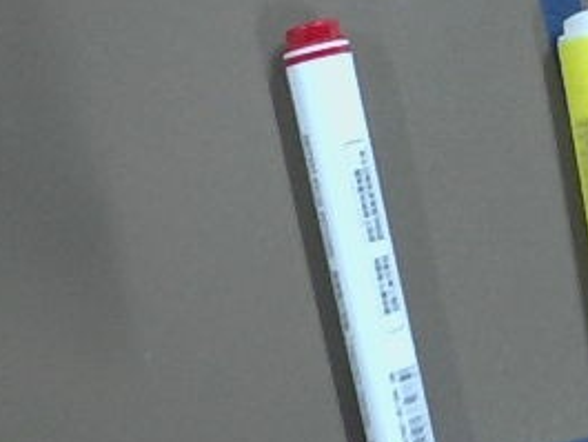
<question>Camera distance of point [109, 232]? Roughly is fine.</question>
<answer>roughly 24 cm</answer>
<question>Tell me the distance from the camera to point [118, 280]. Roughly is fine.</question>
<answer>roughly 24 cm</answer>
<question>Need depth of point [89, 356] from the camera. Roughly is fine.</question>
<answer>roughly 24 cm</answer>
<question>Estimate, in the real 3D scene, the distance from point [118, 280] to point [189, 136]. Roughly is fine.</question>
<answer>roughly 4 cm</answer>
<question>depth of point [189, 136]
Roughly is fine.</question>
<answer>roughly 24 cm</answer>
<question>Depth to point [462, 34], please. Roughly is fine.</question>
<answer>roughly 25 cm</answer>
<question>the depth at point [134, 283]? Roughly is fine.</question>
<answer>roughly 24 cm</answer>
